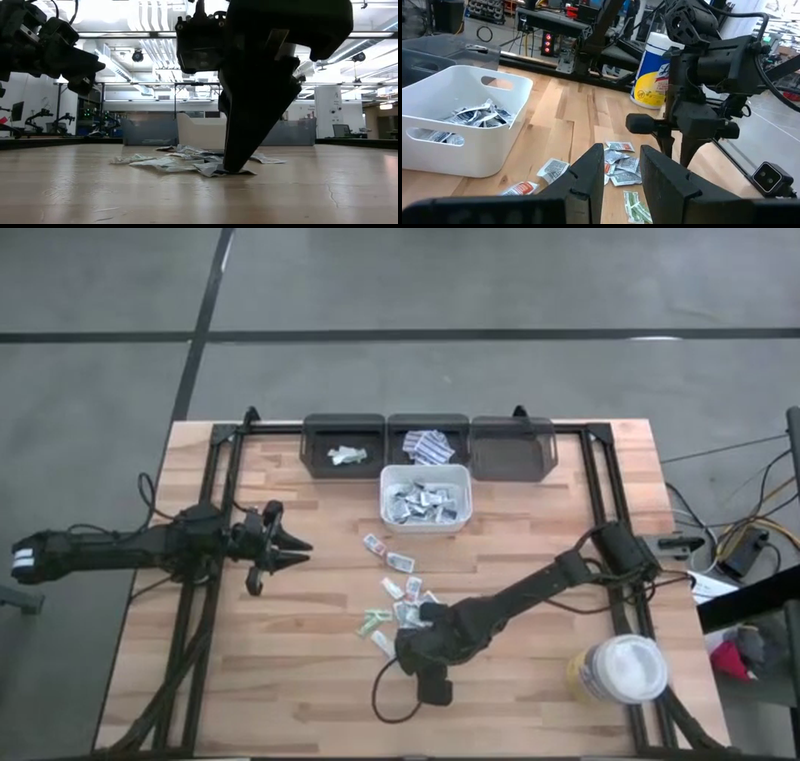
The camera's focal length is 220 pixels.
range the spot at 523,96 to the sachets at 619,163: 21 cm
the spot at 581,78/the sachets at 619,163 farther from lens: the spot at 581,78
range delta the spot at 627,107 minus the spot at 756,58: 34 cm
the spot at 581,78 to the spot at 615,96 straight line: 12 cm
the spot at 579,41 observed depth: 68 cm
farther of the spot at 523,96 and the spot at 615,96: the spot at 615,96
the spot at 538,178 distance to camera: 29 cm
